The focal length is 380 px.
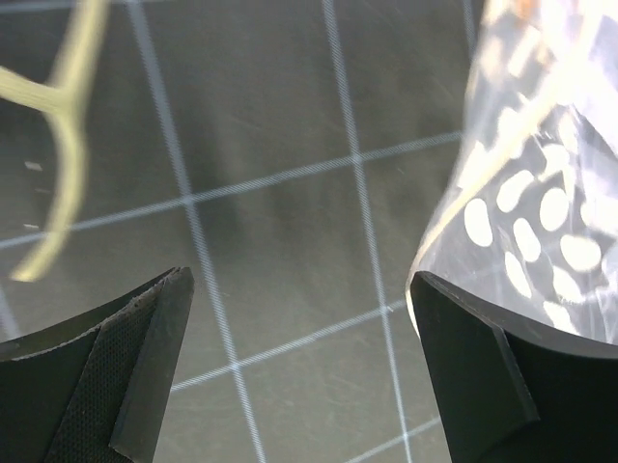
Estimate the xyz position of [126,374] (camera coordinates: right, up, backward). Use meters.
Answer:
(-0.046, -0.036, -0.095)

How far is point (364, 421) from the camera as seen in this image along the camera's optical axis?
0.915 feet

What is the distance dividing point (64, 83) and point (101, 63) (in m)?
0.07

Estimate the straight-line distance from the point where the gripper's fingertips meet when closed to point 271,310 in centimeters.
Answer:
10.0

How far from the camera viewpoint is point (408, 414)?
0.29m

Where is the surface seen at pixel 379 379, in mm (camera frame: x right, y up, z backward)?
(51, -107, -278)

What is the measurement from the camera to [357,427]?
27.8 cm

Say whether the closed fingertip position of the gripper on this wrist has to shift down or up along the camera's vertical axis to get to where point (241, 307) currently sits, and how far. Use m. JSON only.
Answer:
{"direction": "down", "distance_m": 0.028}

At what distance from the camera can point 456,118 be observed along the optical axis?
0.27 m

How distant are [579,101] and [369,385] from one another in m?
0.28

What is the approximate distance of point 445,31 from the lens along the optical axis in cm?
25.6

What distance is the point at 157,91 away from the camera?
0.20 meters

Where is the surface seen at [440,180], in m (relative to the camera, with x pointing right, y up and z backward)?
(0.094, 0.038, -0.271)

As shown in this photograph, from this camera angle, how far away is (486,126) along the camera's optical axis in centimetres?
27.6

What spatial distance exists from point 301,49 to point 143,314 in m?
0.18

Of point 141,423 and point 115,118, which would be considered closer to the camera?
point 141,423

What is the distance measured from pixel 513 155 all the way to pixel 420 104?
8.8 centimetres

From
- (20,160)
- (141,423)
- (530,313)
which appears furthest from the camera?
(530,313)

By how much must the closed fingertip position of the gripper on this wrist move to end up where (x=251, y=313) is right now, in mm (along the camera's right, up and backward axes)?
(-33, -32, -89)

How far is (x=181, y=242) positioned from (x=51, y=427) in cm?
15.6

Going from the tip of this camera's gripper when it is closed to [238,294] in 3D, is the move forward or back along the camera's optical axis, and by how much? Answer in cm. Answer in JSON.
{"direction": "forward", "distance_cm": 8.5}

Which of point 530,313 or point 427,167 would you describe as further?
point 530,313

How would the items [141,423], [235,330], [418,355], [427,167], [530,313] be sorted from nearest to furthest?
1. [141,423]
2. [235,330]
3. [427,167]
4. [418,355]
5. [530,313]

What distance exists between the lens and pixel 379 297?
26.8cm

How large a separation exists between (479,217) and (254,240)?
17.0cm

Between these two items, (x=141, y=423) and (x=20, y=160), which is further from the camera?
(x=20, y=160)

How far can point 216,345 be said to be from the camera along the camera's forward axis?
9.21 inches
